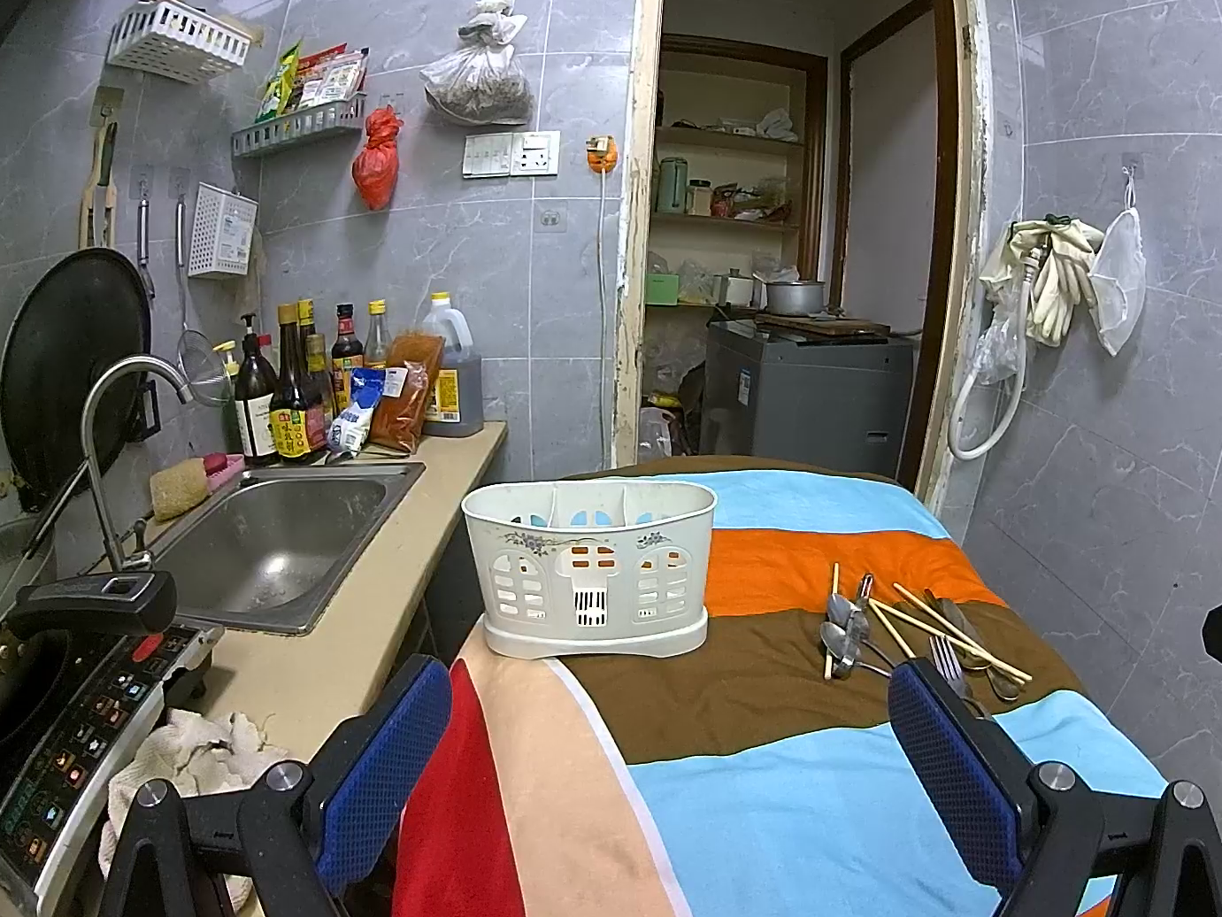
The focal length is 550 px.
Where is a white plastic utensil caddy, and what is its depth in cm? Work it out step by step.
Pixel: (588, 569)
Edges: (478, 571), (707, 567)
Apparent size = √((707 - 478)² + (571 - 567)²) = 229 px
Physical size ≈ 17.3 cm
Distance from the camera = focal length · physical size / apparent size = 550 · 17.3 / 229 = 41.6 cm
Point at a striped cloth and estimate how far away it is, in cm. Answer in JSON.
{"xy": [767, 820], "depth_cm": 28.1}
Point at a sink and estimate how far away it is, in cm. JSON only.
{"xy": [274, 535], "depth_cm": 71.1}
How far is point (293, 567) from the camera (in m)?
0.715
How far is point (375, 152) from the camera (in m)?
0.678
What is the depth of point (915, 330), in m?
1.436
